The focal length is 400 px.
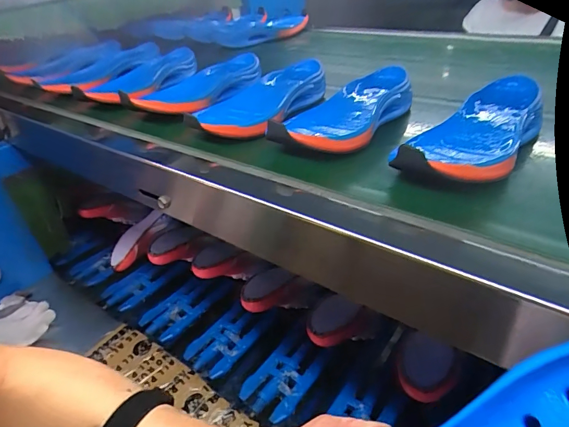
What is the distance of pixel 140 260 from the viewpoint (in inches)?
37.03

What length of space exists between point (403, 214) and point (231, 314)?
53.7 cm

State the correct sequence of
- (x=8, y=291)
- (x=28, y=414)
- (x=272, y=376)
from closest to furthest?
(x=28, y=414) → (x=272, y=376) → (x=8, y=291)

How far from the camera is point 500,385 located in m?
0.182

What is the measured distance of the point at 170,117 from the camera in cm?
56.7

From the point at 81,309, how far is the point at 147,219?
26.2 cm

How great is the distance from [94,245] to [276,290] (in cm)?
57.6

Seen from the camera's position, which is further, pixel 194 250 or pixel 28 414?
pixel 194 250

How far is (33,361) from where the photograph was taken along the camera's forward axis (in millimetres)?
313

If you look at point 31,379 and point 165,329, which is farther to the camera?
point 165,329

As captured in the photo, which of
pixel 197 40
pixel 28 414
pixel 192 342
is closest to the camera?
pixel 28 414

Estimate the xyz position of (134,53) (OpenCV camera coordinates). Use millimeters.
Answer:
(-297, -317, 799)

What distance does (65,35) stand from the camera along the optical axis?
33.83 inches

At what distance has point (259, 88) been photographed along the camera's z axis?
0.585m

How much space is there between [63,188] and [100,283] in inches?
9.08

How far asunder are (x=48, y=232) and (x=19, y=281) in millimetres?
118

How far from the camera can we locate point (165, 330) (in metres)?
0.794

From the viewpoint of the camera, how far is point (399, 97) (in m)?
0.514

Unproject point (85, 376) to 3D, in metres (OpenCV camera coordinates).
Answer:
(-0.153, 0.126, 0.311)

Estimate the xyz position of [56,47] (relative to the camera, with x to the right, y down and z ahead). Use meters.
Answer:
(-0.491, -0.358, 0.868)

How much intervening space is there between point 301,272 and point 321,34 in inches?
28.49

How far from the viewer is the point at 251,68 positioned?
68.5cm

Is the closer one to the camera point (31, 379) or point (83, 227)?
point (31, 379)
